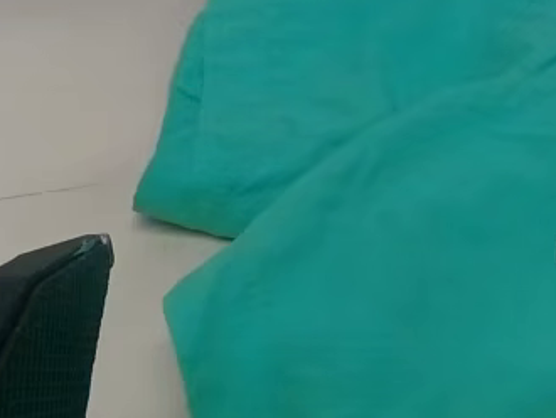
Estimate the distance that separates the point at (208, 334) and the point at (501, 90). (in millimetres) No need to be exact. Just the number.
154

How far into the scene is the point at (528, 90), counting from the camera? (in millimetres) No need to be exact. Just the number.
252

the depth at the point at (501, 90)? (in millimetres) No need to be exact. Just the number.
248

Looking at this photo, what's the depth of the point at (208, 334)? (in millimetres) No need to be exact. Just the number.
159

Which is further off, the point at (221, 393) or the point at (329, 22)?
point at (329, 22)

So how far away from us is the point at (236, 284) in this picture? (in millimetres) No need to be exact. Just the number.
170

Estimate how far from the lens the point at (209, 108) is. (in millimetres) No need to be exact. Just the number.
265

